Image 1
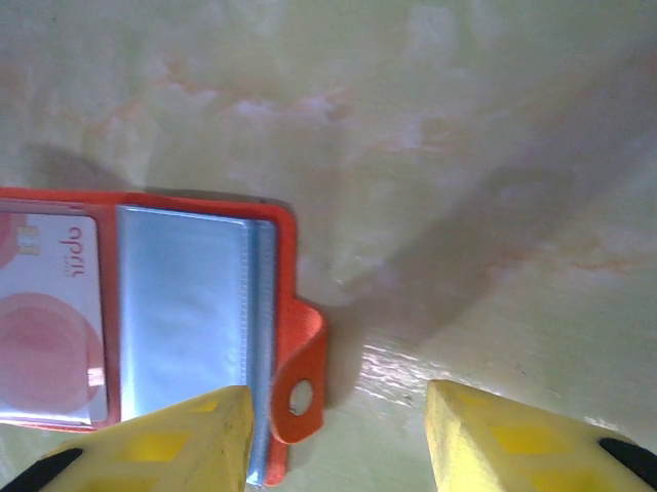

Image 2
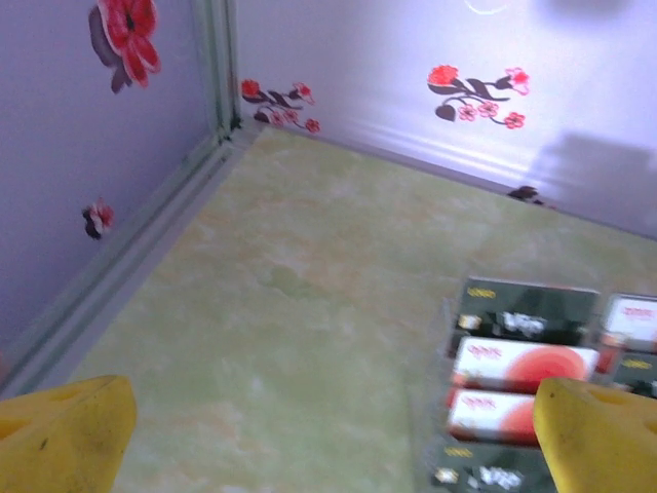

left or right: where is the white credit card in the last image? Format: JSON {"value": "right"}
